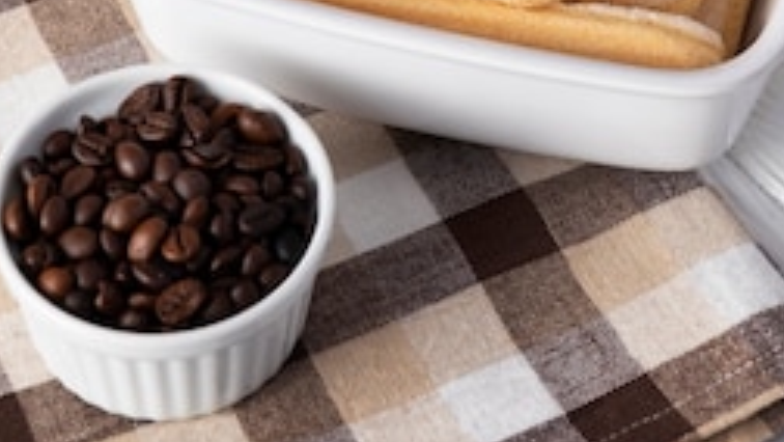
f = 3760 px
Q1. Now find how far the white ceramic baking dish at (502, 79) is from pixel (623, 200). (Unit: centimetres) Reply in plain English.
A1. The actual distance between pixel (623, 200) and the white ceramic baking dish at (502, 79) is close to 5.7 centimetres.

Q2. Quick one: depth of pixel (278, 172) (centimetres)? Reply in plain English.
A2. Measured from the camera, pixel (278, 172) is 86.1 centimetres away.

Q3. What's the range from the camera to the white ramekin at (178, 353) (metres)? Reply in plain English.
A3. The range from the camera to the white ramekin at (178, 353) is 0.836 metres.

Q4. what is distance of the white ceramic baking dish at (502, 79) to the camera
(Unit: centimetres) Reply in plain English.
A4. Relative to the camera, the white ceramic baking dish at (502, 79) sits at a depth of 87.6 centimetres.

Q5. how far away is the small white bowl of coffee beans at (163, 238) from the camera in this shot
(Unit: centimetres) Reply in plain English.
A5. From the viewpoint of this photo, the small white bowl of coffee beans at (163, 238) is 84.2 centimetres away.

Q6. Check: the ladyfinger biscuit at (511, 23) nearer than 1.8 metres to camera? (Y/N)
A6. Y.

